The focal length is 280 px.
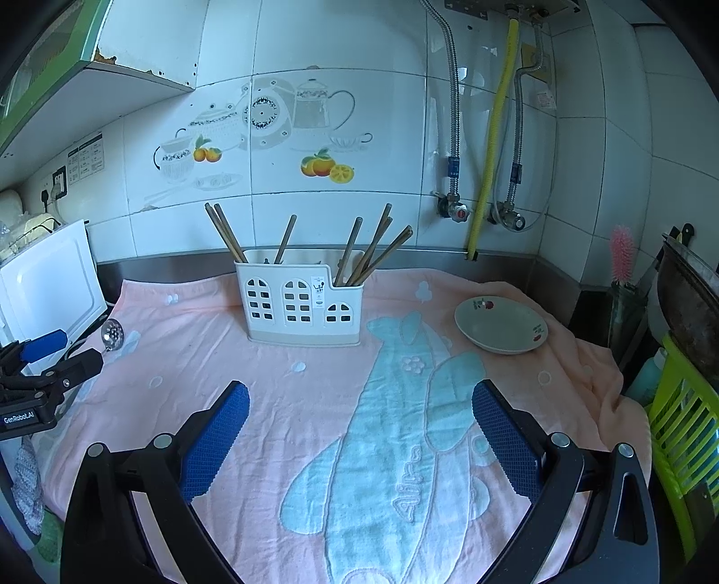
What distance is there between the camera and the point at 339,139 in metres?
0.438

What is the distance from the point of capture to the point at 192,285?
0.518m

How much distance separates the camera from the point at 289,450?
0.896 ft

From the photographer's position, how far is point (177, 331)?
0.443 metres

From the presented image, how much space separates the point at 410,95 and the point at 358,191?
0.721ft

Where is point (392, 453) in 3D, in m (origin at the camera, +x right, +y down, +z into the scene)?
(0.038, 0.165, 0.275)

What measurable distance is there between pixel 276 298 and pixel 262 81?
16.15 inches

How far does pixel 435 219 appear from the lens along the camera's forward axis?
1.723ft

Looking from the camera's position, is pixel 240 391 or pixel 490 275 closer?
pixel 240 391

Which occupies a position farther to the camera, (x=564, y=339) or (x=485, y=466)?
(x=564, y=339)

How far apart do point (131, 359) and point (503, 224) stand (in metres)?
0.759

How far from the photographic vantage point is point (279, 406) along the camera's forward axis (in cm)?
32.8

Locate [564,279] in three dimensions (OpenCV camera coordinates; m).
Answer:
(0.429, -0.054, 0.460)

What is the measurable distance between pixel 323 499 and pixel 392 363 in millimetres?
233

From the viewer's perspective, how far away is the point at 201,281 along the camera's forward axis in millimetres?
518

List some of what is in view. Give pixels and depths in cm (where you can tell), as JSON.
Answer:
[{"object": "shallow ceramic dish", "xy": [500, 325], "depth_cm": 48.4}, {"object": "wok", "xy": [692, 291]}, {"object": "green rack", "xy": [683, 426]}]

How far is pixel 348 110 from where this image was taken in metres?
0.411

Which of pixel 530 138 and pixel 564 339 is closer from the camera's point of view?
pixel 564 339
